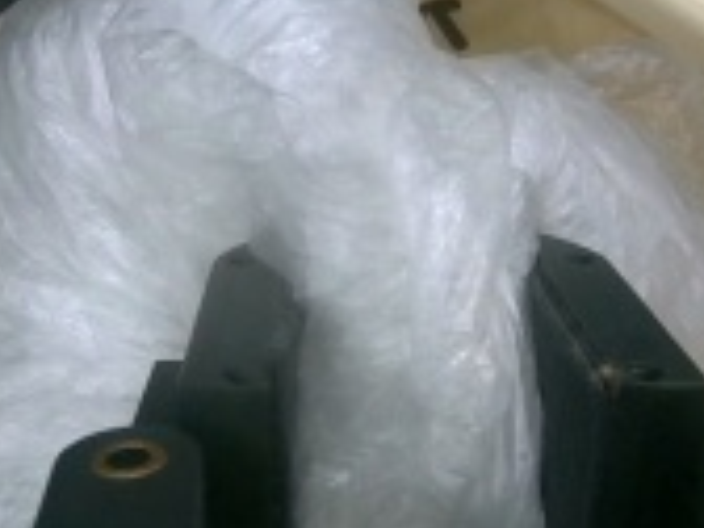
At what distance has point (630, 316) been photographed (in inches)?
3.16

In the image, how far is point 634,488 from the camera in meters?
0.073

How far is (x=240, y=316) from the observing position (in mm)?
82

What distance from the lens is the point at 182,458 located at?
67 mm

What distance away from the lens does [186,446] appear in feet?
0.224

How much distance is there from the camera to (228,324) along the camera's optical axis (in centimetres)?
8.0

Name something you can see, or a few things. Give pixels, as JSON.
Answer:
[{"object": "crumpled clear plastic bag", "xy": [270, 136]}]

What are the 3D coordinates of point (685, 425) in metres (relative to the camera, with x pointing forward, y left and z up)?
(0.072, -0.026, -0.012)

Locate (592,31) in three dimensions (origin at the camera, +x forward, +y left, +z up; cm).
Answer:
(17.2, -4.5, 4.4)

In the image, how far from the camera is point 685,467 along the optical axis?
2.86 inches

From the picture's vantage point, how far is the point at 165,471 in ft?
0.214
